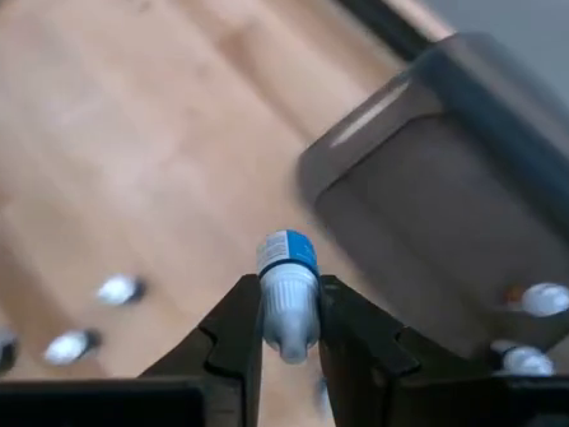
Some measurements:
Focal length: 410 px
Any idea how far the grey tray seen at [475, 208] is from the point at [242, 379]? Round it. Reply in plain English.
roughly 28 cm

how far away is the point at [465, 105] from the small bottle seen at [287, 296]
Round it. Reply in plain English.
Estimated: 26 cm.

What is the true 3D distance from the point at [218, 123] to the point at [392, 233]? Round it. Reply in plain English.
approx 16 cm

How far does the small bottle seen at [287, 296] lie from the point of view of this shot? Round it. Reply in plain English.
It's about 10 cm away.

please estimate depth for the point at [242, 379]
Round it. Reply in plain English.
Looks like 6 cm.

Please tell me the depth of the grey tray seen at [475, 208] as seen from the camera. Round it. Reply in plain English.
Depth: 30 cm.

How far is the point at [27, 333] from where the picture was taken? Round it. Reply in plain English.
Maybe 30 cm.

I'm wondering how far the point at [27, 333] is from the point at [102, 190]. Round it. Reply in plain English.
12 cm

